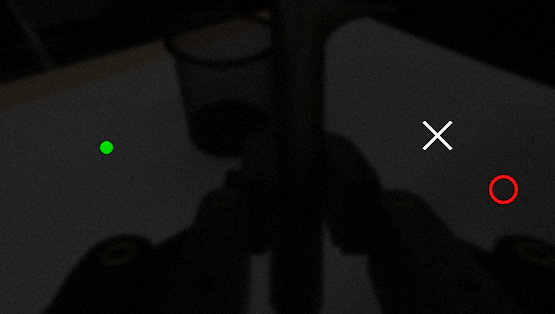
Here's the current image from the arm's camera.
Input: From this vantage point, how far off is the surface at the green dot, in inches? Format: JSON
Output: {"answer_in": 10.5}
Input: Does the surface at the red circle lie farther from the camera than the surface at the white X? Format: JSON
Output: {"answer": false}
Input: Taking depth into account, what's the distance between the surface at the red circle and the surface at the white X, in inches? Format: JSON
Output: {"answer_in": 3.1}
